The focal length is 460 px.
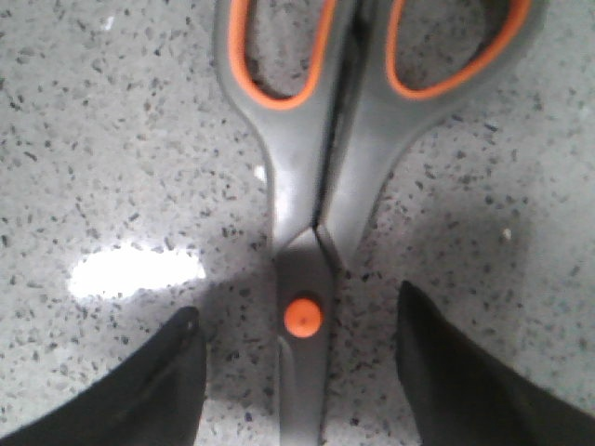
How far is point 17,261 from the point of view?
0.129 metres

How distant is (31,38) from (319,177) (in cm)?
8.5

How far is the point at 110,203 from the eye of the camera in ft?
0.416

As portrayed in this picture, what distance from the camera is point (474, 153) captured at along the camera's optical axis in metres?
0.125

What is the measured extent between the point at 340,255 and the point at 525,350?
61 millimetres

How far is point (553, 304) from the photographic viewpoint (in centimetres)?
12.9

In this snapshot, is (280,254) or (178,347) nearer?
(178,347)

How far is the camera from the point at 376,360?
13.1 centimetres

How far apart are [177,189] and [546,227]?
0.102 meters

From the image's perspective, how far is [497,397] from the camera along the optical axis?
0.072 metres

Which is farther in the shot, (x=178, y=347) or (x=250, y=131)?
(x=250, y=131)

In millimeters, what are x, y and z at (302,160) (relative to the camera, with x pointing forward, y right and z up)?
(118, 2, 13)

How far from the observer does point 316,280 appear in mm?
123

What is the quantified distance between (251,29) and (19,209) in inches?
3.16

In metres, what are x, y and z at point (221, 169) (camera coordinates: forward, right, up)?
(0.126, -0.020, 0.012)

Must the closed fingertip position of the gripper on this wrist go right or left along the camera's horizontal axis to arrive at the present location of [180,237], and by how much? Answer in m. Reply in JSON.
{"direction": "left", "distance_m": 0.035}

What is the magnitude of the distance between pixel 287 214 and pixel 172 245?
3.4cm

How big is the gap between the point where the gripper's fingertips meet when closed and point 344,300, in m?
0.018

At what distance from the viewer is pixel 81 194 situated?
12.7cm

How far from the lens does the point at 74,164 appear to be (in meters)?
0.126

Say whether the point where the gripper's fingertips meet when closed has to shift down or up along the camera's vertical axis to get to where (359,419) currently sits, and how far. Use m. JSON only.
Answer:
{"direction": "down", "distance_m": 0.028}

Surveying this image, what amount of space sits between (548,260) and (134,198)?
0.379 feet

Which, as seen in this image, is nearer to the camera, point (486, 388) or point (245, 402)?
point (486, 388)

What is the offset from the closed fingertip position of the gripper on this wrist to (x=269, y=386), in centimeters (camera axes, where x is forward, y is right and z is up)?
(1.5, -1.0, -1.8)

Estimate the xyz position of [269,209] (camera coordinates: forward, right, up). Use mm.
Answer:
(124, -7, 1)
